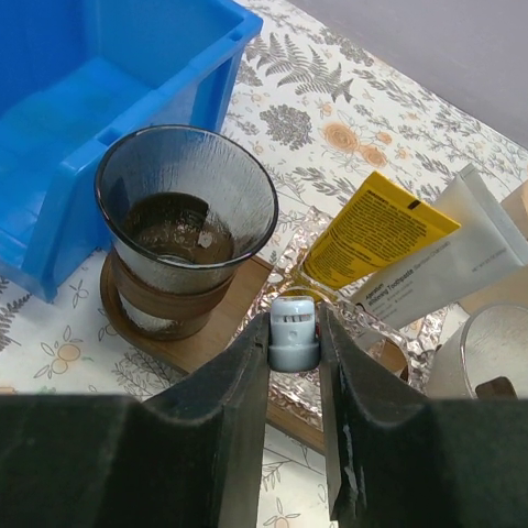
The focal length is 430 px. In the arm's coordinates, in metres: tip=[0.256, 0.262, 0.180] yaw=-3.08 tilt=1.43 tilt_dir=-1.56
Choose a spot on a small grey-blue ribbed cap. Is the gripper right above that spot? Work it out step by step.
Small grey-blue ribbed cap: pixel (296, 331)
Where the gripper would land: (294, 324)
Offset right in the image: about -0.005 m
Offset up in the image: about -0.011 m
Image right, in the arm's axes = (cos(yaw), sin(yaw)) = (cos(-3.08), sin(-3.08)) = (-0.998, -0.062)
Image up, in the arm's axes = (-sin(yaw), cos(yaw)) = (0.062, -0.998)
Move = offset right * image right + offset up * image up = -0.005 * (-0.998, -0.062) + (-0.011) * (0.062, -0.998) = (0.004, 0.011) m
Goal = tip + move = (0.256, 0.262) + (0.004, 0.011) = (0.260, 0.273) m
Length of the move = sqrt(0.004^2 + 0.011^2) = 0.012 m
Lined up (within 0.02 m)? 0.012 < 0.02, so yes
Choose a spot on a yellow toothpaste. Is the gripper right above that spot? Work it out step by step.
Yellow toothpaste: pixel (378, 231)
Where the gripper would land: (294, 324)
Offset right in the image: about 0.044 m
Offset up in the image: about 0.056 m
Image right, in the arm's axes = (cos(yaw), sin(yaw)) = (cos(-3.08), sin(-3.08)) = (-0.998, -0.062)
Image up, in the arm's axes = (-sin(yaw), cos(yaw)) = (0.062, -0.998)
Move = offset right * image right + offset up * image up = 0.044 * (-0.998, -0.062) + 0.056 * (0.062, -0.998) = (-0.040, -0.059) m
Goal = tip + move = (0.256, 0.262) + (-0.040, -0.059) = (0.216, 0.203) m
Length of the move = sqrt((-0.040)^2 + (-0.059)^2) = 0.071 m
Lined up (within 0.02 m)? 0.071 >= 0.02, so no
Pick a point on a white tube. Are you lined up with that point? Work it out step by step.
White tube: pixel (462, 257)
Where the gripper would land: (294, 324)
Offset right in the image: about 0.080 m
Offset up in the image: about 0.043 m
Image right, in the arm's axes = (cos(yaw), sin(yaw)) = (cos(-3.08), sin(-3.08)) = (-0.998, -0.062)
Image up, in the arm's axes = (-sin(yaw), cos(yaw)) = (0.062, -0.998)
Move = offset right * image right + offset up * image up = 0.080 * (-0.998, -0.062) + 0.043 * (0.062, -0.998) = (-0.077, -0.048) m
Goal = tip + move = (0.256, 0.262) + (-0.077, -0.048) = (0.179, 0.214) m
Length of the move = sqrt((-0.077)^2 + (-0.048)^2) = 0.091 m
Lined up (within 0.02 m)? 0.091 >= 0.02, so no
